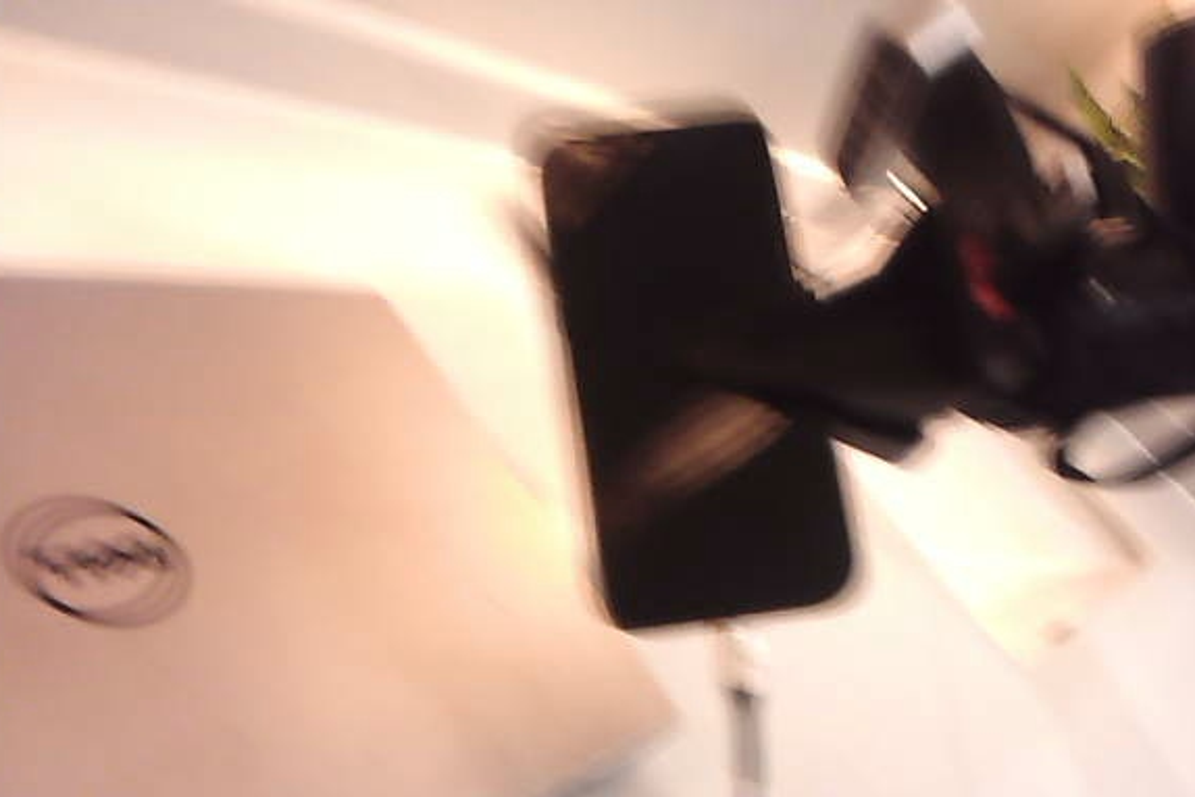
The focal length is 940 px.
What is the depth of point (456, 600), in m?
0.324
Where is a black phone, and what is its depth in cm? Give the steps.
Position in the image: (717, 508)
Endpoints: (657, 133), (734, 615)
Apparent span = √((734 - 657)² + (615 - 133)²) = 488 px
True span ≈ 14.8 cm
Distance from the camera = focal length · true span / apparent span = 940 · 14.8 / 488 = 28.5 cm
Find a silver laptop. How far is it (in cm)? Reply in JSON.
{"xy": [292, 639], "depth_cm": 27.8}
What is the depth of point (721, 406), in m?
0.282
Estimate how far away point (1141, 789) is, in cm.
57.8
